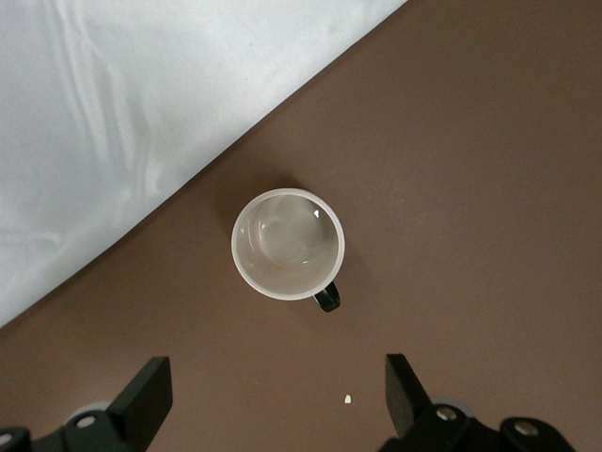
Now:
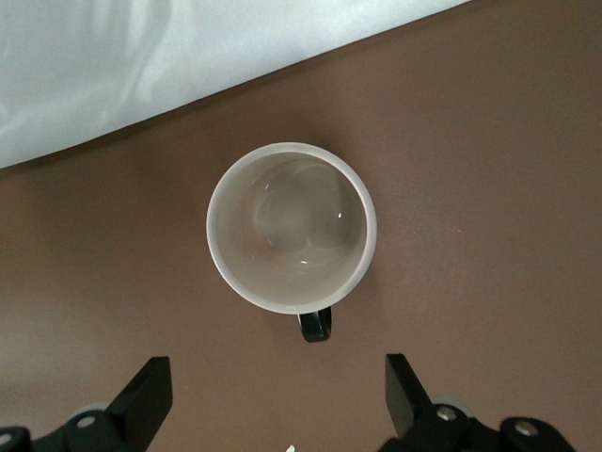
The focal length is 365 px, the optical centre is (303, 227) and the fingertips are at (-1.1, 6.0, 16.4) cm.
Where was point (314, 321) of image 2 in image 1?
[325, 296]
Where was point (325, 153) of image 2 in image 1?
[291, 190]
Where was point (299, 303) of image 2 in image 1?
[311, 288]
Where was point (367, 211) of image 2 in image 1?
[330, 215]
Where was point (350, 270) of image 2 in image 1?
[335, 256]
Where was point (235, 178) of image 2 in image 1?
[242, 224]
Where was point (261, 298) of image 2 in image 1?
[283, 294]
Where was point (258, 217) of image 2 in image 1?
[263, 244]
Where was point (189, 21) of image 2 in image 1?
[165, 128]
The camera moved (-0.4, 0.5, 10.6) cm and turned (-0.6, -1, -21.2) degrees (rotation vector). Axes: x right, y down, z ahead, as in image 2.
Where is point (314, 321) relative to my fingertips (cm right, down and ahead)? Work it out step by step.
Same point in image 1: (325, 296)
Lens distortion: small
With the camera's turn undone = (325, 296) rotated by (0.6, 1, 21.2) degrees = (305, 297)
Parallax in y = 297 − 321 = -24 px
Pixels from centre = 297 − 227 = 70 px
Depth = (focal length × move down − pixels from centre × move ahead) ÷ parallax = (365 × 0.5 − 70 × 10.6) ÷ (-24) = (182.5 − 742) ÷ (-24) = -559.5 ÷ (-24) = 23.3 cm
Right of the camera = (x − centre x) × depth ÷ focal length = (314 − 303) × 23.3 ÷ 365 = 0.7 cm
Down from the camera = (y − centre y) × depth ÷ focal length = (321 − 227) × 23.3 ÷ 365 = 6.0 cm
From the fingertips = (right, down, depth) − fingertips = (0.7, 6.0, 23.3) − (-1.1, 6.0, 16.4) = (1.8, 0.0, 6.9) cm
Between the fingers? no
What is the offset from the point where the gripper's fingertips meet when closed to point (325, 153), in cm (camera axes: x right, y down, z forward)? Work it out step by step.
Same point in image 1: (291, 190)
Lens distortion: small
With the camera's turn undone = (291, 190) rotated by (0.6, 1, 21.2) degrees = (312, 186)
Parallax in y = 186 − 153 = 33 px
Pixels from centre = 186 − 227 = -41 px
Depth = (focal length × move down − pixels from centre × move ahead) ÷ parallax = (365 × 0.5 − (-41) × 10.6) ÷ 33 = (182.5 − (-434.6)) ÷ 33 = 617.1 ÷ 33 = 18.7 cm
Right of the camera = (x − centre x) × depth ÷ focal length = (325 − 303) × 18.7 ÷ 365 = 1.1 cm
Down from the camera = (y − centre y) × depth ÷ focal length = (153 − 227) × 18.7 ÷ 365 = -3.8 cm
From the fingertips = (right, down, depth) − fingertips = (1.1, -3.8, 18.7) − (-1.1, 6.0, 16.4) = (2.2, -9.8, 2.3) cm
Between the fingers? no
